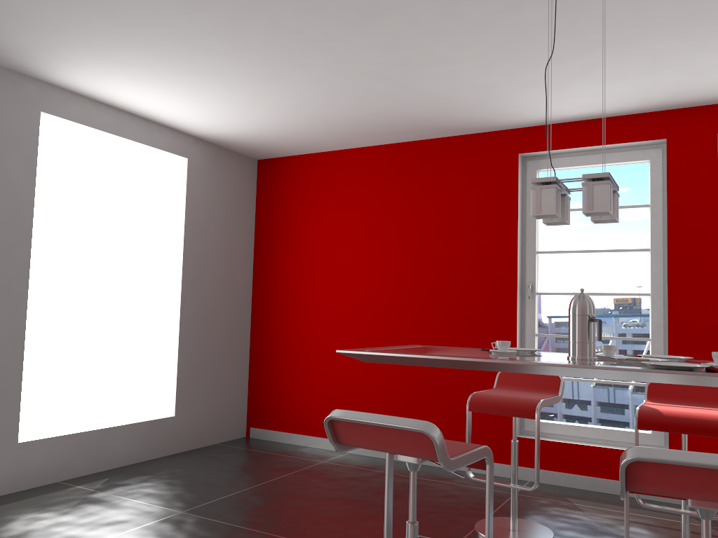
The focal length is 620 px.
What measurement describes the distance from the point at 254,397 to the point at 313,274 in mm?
1286

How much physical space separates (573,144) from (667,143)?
61 centimetres

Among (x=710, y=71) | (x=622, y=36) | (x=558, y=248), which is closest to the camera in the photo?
(x=622, y=36)

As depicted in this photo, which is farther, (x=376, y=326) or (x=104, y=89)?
(x=376, y=326)

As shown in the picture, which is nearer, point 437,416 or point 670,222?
point 670,222

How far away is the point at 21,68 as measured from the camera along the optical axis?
381 cm

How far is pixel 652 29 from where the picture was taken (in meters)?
3.07

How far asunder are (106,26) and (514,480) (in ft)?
10.6

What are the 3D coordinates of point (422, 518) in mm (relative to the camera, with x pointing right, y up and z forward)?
(363, -1429, 3554)

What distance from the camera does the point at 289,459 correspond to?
4.89 meters

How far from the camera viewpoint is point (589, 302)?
2487 mm

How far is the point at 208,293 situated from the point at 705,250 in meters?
3.78

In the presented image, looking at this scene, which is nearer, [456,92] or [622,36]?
[622,36]

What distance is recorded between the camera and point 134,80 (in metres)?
3.97

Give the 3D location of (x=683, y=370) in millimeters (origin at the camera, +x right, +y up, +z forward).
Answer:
(1060, -333, 2032)

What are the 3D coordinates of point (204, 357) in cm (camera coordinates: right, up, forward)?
(-131, -75, 528)

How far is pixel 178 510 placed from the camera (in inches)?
141

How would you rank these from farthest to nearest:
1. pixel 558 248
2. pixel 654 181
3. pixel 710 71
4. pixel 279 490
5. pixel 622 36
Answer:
pixel 558 248, pixel 654 181, pixel 279 490, pixel 710 71, pixel 622 36

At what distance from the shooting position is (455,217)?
490 cm

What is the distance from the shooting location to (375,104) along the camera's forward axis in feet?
14.0

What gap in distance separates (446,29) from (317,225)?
8.72ft

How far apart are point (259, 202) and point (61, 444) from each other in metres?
2.72

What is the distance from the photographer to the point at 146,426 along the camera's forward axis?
15.5 feet
